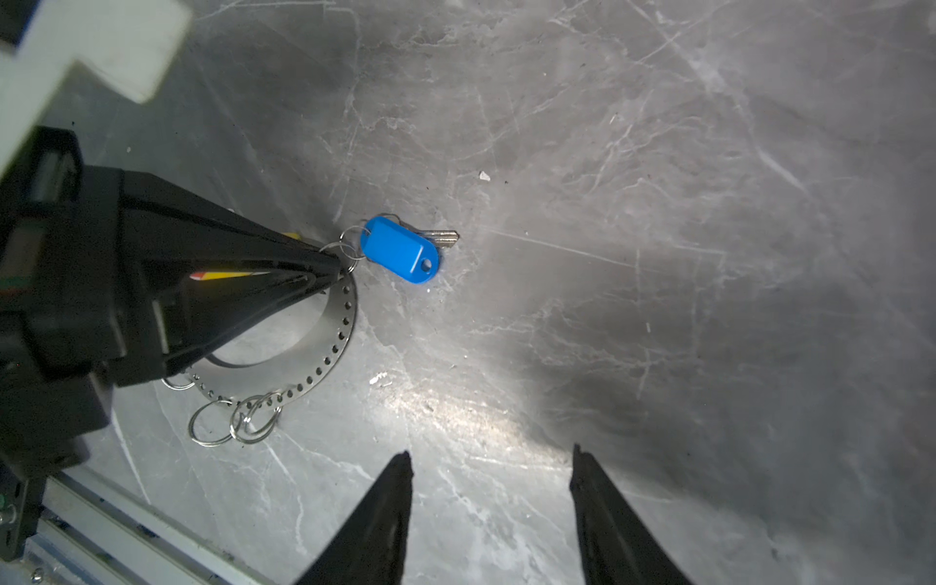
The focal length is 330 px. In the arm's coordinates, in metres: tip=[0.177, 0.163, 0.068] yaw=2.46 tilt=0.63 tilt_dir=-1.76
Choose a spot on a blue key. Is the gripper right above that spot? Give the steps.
Blue key: pixel (401, 250)
Going straight down, the gripper lands at: (529, 410)
Gap right in the image: about -0.062 m
Gap up in the image: about 0.072 m
Image right, in the arm's axes = (cos(yaw), sin(yaw)) = (cos(2.46), sin(2.46)) = (-0.777, 0.630)
Image up, in the arm's axes = (-sin(yaw), cos(yaw)) = (-0.630, -0.777)
Move = gap right * image right + gap up * image up = -0.062 * (-0.777, 0.630) + 0.072 * (-0.630, -0.777) = (0.003, -0.095) m
New position = tip + move = (0.177, 0.163) + (0.003, -0.095) = (0.180, 0.068) m
Length of the move = sqrt(0.003^2 + (-0.095)^2) = 0.095 m
Lined up (within 0.02 m)? 0.095 >= 0.02, so no
